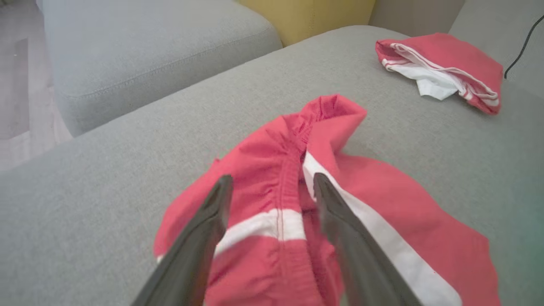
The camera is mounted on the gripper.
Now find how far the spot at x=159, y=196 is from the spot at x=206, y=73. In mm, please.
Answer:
That's roughly 403 mm.
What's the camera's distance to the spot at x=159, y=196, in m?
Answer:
Somewhere near 0.199 m.
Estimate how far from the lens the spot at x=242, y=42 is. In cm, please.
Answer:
I'd say 54.3 cm.
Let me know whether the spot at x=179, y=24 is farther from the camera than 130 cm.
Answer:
no
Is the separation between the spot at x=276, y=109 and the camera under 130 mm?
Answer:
no
